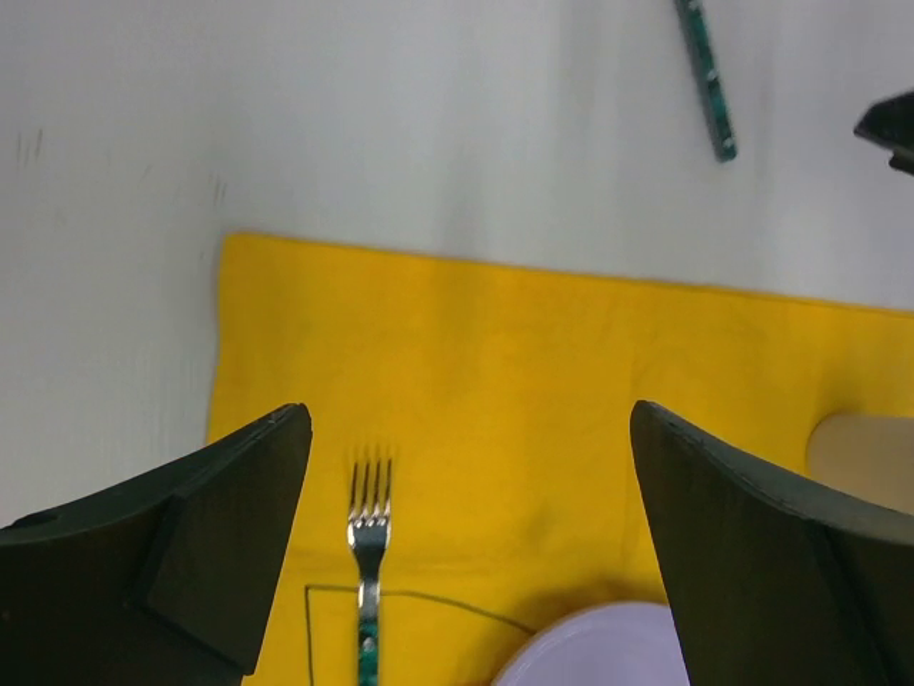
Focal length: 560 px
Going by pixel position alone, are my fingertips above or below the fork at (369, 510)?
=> Above
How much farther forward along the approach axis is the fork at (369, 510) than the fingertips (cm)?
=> Approximately 5.6 cm
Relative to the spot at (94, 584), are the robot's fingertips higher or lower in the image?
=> Higher
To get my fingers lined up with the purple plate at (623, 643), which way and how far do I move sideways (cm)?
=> 10.6 cm to the right
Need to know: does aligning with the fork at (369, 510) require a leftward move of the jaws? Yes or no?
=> Yes
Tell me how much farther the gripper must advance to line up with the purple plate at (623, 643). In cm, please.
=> Approximately 0.5 cm
